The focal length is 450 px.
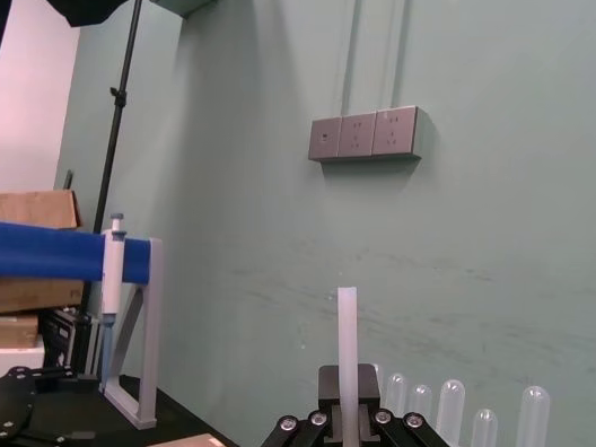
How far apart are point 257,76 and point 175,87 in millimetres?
475

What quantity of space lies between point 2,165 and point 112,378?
2077mm

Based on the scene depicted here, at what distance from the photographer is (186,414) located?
716 mm

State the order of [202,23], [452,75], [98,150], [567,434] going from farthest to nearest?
[98,150] > [202,23] > [452,75] > [567,434]

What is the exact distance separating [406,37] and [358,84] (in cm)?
13.4

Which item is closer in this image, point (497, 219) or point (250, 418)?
point (497, 219)

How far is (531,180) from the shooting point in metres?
0.65

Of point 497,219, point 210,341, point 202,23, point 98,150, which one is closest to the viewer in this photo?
point 497,219

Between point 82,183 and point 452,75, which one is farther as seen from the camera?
point 82,183

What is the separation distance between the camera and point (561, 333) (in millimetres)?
589

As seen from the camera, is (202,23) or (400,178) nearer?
(400,178)

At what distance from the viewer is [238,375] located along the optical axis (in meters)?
1.09

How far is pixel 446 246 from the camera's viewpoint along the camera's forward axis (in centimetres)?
73.6

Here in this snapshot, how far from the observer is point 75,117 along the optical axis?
7.927 ft

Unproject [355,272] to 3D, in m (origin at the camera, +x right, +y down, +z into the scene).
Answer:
(0.113, 0.097, 0.873)

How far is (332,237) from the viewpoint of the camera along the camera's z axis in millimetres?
929

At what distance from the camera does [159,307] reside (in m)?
0.71

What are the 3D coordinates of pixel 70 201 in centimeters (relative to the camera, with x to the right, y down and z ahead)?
(-87.4, -8.5, 174.5)

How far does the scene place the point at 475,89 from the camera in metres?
0.73

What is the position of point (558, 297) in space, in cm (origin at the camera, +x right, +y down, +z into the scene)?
(36.2, 10.3, 59.9)

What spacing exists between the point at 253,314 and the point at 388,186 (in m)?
0.47

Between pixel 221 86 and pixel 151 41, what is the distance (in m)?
0.63

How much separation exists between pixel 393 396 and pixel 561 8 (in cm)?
64.7
